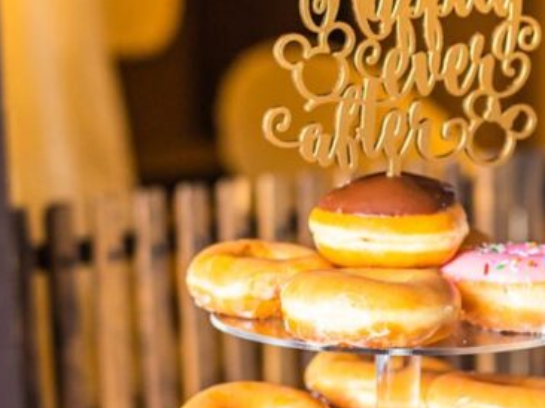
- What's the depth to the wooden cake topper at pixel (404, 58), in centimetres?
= 134
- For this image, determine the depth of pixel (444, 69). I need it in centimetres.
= 136
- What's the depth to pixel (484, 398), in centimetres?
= 134
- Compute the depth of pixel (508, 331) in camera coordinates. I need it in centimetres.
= 134
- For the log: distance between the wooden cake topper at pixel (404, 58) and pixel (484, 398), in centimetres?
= 17
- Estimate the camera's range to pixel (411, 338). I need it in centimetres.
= 128
